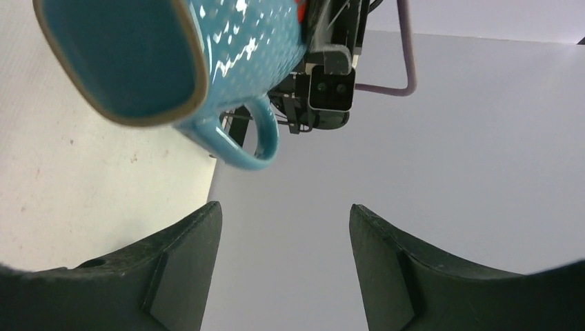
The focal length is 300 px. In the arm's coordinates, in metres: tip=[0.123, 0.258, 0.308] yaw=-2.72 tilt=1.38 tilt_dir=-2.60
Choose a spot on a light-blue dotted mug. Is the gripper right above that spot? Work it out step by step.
Light-blue dotted mug: pixel (169, 61)
Spot straight below the gripper: left of the image
Gap right in the image ≈ -0.024 m (as if seen from straight overhead; perspective puts the point's pixel right of the landing spot)
Gap up in the image ≈ 0.080 m
Image right, in the arm's axes = (cos(yaw), sin(yaw)) = (cos(-2.72), sin(-2.72)) = (-0.912, -0.409)
Image up, in the arm's axes = (-sin(yaw), cos(yaw)) = (0.409, -0.912)
Move = gap right × image right + gap up × image up = -0.024 × (-0.912, -0.409) + 0.080 × (0.409, -0.912) = (0.055, -0.063) m
Target = tip + move = (0.123, 0.258) + (0.055, -0.063) = (0.178, 0.195) m
Distance to move = √(0.055² + (-0.063)²) = 0.084 m
Lined up (within 0.02 m)? 0.084 ≥ 0.02, so no
